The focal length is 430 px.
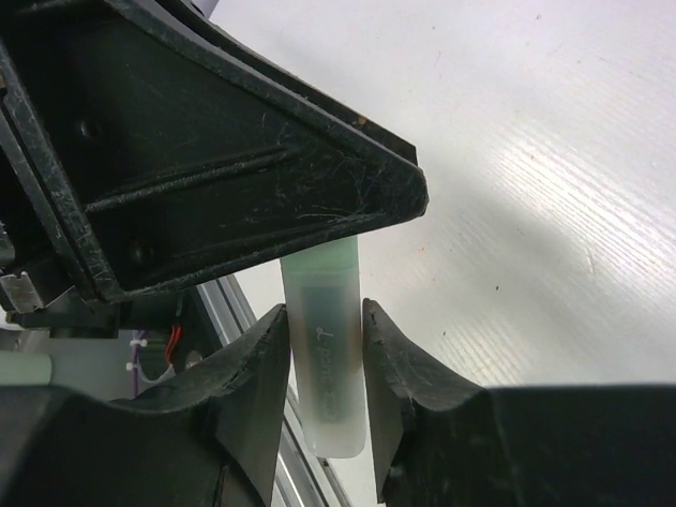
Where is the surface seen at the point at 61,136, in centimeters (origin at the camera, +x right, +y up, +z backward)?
(-5.8, 2.4, -8.8)

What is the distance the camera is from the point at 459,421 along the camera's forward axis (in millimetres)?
39

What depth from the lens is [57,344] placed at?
0.646m

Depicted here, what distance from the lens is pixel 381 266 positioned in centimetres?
31.5

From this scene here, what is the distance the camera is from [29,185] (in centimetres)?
9.0

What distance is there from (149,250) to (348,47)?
33.4 cm

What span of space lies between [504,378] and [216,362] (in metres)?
0.203

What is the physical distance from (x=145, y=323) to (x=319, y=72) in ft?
0.976

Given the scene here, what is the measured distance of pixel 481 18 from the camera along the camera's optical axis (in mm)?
295

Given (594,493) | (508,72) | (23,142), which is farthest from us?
(508,72)

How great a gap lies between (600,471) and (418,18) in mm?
366

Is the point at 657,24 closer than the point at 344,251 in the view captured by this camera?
No

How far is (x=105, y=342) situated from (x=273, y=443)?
538 millimetres

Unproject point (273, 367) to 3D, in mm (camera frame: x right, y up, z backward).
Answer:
(-17, -29, -109)

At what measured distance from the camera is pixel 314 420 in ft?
0.490

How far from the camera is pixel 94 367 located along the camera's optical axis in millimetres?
564

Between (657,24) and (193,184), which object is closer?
(193,184)

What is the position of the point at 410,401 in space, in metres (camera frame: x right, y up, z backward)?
(0.011, -0.022, -0.064)

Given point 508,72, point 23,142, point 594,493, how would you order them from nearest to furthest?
point 594,493 < point 23,142 < point 508,72

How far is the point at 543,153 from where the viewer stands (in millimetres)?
252

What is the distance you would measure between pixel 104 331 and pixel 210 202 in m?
0.342

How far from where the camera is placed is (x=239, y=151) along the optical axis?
100 mm
